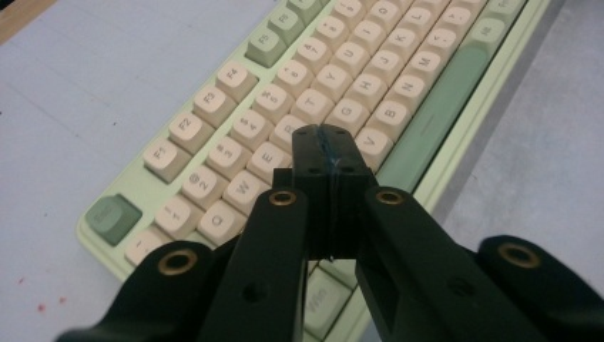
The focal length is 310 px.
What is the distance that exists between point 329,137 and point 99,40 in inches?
10.10

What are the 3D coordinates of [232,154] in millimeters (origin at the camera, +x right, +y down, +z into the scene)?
(-33, -8, 151)

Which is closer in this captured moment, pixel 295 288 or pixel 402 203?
pixel 295 288

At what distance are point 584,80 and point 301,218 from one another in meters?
0.204

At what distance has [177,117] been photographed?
158mm

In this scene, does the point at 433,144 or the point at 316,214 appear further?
the point at 433,144

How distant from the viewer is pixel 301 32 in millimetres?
185

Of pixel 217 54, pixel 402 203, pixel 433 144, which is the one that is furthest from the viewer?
pixel 217 54

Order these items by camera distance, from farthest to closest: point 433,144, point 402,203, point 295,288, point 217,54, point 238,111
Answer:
point 217,54 > point 238,111 > point 433,144 > point 402,203 > point 295,288

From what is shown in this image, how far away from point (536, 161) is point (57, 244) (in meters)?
0.275

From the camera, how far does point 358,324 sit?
0.124 m

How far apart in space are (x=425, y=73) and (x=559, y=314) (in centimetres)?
13.4

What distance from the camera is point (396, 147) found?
0.481 ft

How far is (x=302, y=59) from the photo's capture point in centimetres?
17.0

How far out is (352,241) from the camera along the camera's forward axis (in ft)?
0.294

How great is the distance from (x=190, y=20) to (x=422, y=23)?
0.601ft

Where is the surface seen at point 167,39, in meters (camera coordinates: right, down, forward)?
(-0.108, -0.106, 0.247)

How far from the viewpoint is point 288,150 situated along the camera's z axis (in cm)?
15.2

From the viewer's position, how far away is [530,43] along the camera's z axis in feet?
0.632

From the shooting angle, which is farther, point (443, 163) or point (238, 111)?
point (238, 111)

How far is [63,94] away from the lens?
0.781 feet

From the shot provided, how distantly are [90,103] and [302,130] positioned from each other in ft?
0.643

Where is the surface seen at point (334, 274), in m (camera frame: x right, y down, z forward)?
(0.014, 0.043, 0.127)
